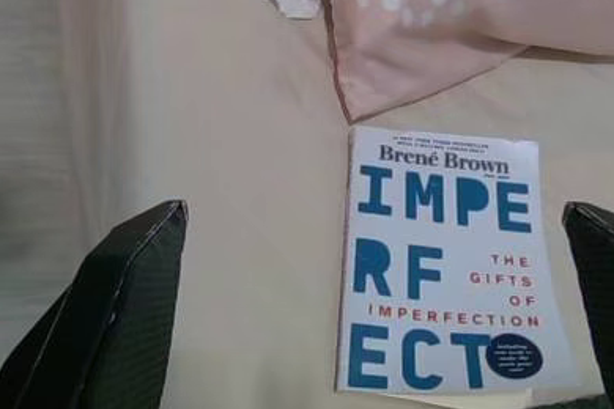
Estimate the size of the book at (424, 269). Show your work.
Actual size: about 14.8 cm
Opposite edges: (345, 265), (550, 277)
Size in the image = sqrt((550 - 345)^2 + (277 - 265)^2) = 205 px
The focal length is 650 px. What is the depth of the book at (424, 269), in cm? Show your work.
Distance from the camera = focal length * actual size / size in the image = 650 * 14.8 / 205 = 46.9 cm
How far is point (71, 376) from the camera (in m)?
0.071
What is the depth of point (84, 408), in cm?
6.9
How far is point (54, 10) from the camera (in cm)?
98.6
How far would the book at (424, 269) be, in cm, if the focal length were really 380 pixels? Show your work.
Distance from the camera = focal length * actual size / size in the image = 380 * 14.8 / 205 = 27.4 cm
